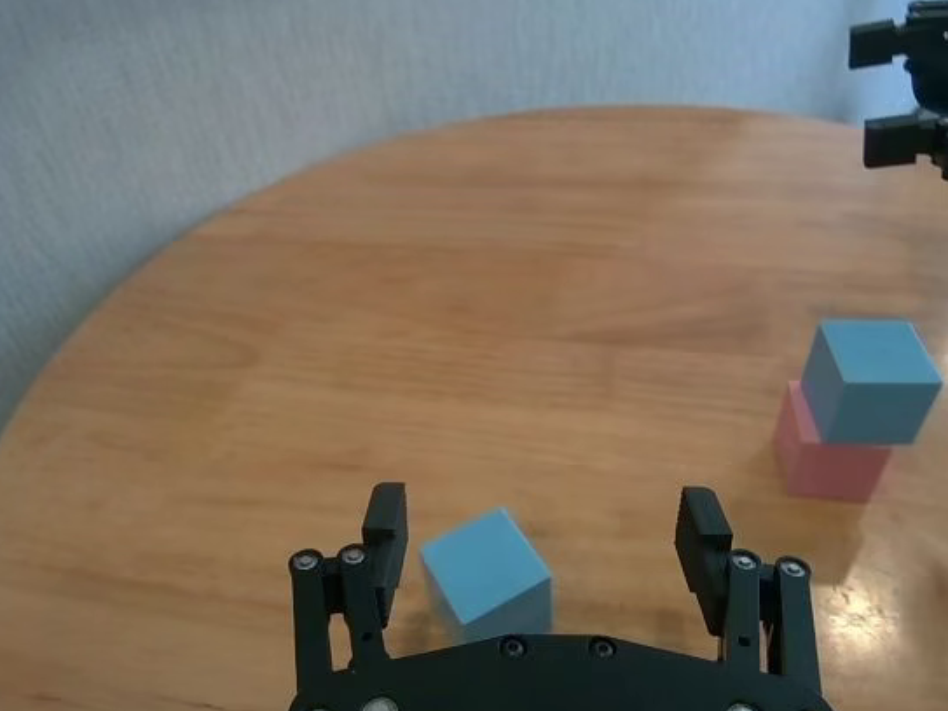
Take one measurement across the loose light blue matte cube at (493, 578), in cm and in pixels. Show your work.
Actual size ≈ 3.4 cm
Edges: (434, 595), (544, 564)
Size in the image = sqrt((544 - 434)^2 + (595 - 564)^2) = 114 px
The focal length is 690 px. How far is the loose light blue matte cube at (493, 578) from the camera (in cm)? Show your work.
Depth = focal length * actual size / size in the image = 690 * 3.4 / 114 = 20.6 cm
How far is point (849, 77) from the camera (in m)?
1.535
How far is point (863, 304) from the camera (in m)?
0.337
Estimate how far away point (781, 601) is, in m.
0.133
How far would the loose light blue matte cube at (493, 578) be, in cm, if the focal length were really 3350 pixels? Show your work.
Depth = focal length * actual size / size in the image = 3350 * 3.4 / 114 = 99.9 cm
